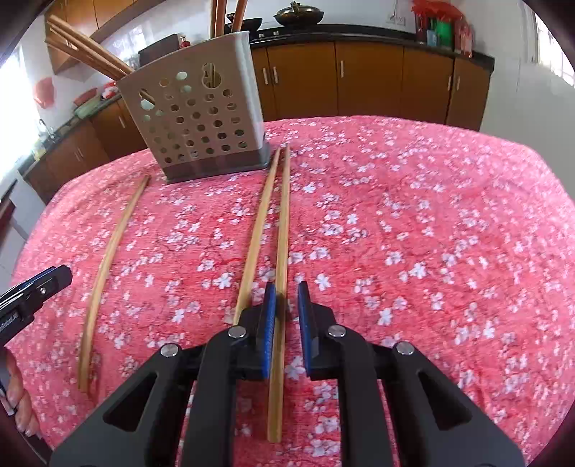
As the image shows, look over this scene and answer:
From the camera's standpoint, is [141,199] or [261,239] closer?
[261,239]

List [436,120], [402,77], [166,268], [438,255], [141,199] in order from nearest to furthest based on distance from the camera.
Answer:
[438,255], [166,268], [141,199], [402,77], [436,120]

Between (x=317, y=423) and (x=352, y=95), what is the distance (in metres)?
1.435

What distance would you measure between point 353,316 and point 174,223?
169 millimetres

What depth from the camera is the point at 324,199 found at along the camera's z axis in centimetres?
18.4

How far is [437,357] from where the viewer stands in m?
0.091

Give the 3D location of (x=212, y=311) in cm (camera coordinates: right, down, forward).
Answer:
(-4.8, 5.0, 13.1)

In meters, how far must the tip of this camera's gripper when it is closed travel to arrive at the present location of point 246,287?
0.028

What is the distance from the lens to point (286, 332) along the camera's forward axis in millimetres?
118

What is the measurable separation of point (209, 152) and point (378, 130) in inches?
8.64

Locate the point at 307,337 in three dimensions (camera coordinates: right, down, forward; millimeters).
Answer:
(7, 36, 71)

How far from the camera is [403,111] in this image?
1140 mm

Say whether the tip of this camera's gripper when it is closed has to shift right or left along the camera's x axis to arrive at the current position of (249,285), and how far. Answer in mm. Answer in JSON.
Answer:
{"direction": "left", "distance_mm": 25}

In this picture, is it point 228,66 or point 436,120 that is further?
point 436,120

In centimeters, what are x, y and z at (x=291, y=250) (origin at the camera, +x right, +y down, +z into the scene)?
(0.3, 1.2, 15.4)

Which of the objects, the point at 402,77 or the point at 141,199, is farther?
the point at 402,77

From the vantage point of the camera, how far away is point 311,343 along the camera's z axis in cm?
6.7

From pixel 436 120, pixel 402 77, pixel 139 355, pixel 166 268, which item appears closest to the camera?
pixel 139 355

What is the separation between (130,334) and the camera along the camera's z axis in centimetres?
12.1

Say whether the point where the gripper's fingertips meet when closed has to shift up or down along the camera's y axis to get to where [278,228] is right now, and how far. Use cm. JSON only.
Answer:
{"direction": "up", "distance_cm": 4.1}

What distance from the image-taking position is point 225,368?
0.053m

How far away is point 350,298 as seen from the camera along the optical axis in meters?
0.126

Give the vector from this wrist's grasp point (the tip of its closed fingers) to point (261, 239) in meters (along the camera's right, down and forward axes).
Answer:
(-0.020, -0.032, 0.035)

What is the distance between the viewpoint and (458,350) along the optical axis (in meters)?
0.090

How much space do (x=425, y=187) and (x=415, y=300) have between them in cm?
12.0

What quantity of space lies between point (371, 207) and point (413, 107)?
4.715ft

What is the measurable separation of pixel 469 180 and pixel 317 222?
7.60 inches
